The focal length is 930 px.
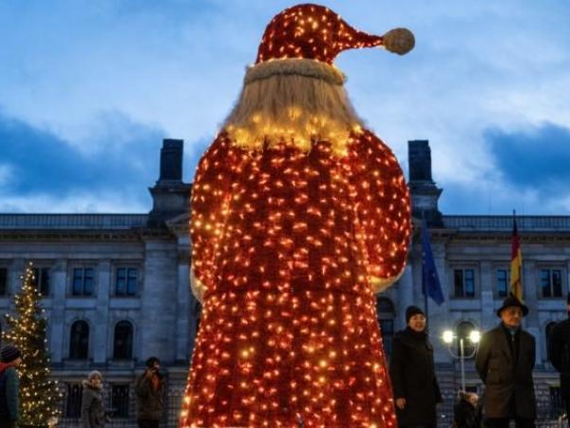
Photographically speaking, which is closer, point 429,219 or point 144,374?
point 144,374

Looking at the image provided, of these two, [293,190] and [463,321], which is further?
[463,321]

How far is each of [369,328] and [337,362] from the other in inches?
17.5

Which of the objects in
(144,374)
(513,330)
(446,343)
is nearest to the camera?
(513,330)

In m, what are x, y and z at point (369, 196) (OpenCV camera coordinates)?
(0.69, -0.14, 7.63)

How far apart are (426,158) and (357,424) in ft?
131

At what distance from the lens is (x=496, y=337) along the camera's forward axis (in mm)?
8272

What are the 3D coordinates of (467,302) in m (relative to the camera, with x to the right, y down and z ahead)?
(8.66, 4.20, 43.95)

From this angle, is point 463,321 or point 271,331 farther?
point 463,321

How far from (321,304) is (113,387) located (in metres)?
37.8

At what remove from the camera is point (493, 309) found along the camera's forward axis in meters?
43.8

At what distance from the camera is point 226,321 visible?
687 cm

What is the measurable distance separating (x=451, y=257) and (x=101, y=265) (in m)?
16.7

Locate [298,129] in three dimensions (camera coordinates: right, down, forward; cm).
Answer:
(11, -66, 728)

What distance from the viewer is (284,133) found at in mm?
7285

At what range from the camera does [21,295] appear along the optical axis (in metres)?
31.5

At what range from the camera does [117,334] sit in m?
44.2

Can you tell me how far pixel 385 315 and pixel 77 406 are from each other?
14696mm

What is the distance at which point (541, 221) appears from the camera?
45636mm

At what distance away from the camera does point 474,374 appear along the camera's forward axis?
42.3 m

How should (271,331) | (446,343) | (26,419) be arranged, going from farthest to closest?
(446,343) → (26,419) → (271,331)

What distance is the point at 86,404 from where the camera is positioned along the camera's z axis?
1346cm

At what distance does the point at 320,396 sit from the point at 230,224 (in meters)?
1.51
